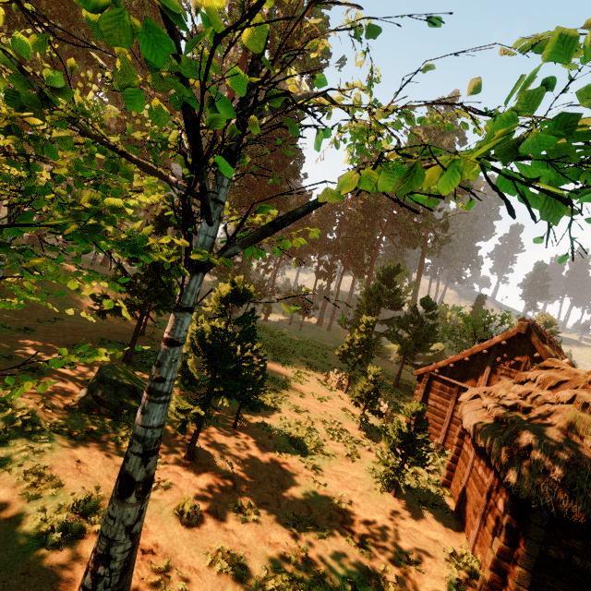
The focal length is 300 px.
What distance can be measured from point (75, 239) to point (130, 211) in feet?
2.30

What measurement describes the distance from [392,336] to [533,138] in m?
27.6

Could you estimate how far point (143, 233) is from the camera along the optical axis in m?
3.52

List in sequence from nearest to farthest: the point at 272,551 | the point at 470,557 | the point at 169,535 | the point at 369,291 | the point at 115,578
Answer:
1. the point at 115,578
2. the point at 169,535
3. the point at 272,551
4. the point at 470,557
5. the point at 369,291

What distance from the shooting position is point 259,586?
641 centimetres

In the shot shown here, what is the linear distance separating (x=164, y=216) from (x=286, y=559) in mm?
14846

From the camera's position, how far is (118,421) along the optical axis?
1057 cm

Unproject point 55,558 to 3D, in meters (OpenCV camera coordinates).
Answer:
(-4.42, 4.85, 5.45)

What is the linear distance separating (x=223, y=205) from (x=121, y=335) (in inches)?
734

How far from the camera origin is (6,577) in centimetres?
494

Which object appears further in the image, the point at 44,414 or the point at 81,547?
the point at 44,414

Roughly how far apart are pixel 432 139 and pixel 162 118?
2487 inches

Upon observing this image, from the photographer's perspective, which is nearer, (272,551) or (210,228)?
(210,228)

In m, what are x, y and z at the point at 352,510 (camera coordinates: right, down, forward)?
(1.89, 7.16, 9.85)

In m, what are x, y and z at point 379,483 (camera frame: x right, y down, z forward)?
(3.27, 7.36, 11.58)

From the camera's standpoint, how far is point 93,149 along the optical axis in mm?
2889

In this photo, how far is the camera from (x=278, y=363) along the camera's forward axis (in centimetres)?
2475

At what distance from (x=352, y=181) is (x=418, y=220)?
77641mm

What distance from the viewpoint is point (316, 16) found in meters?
34.5

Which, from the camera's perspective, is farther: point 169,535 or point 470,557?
point 470,557

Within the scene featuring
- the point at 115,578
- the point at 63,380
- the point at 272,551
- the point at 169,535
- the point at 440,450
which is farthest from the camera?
the point at 440,450

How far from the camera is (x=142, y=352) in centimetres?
1767

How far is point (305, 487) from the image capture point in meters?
10.4
